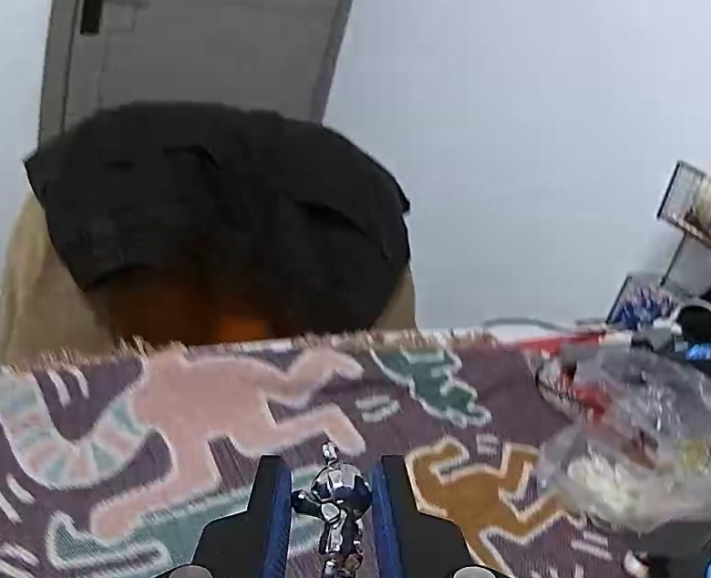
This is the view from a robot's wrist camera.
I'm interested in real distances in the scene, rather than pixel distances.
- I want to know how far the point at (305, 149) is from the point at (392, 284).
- 20.4 cm
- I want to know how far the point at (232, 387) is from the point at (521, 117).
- 93.4 cm
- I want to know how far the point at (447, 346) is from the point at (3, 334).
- 50.9 cm
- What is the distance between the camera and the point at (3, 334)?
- 55.5 cm
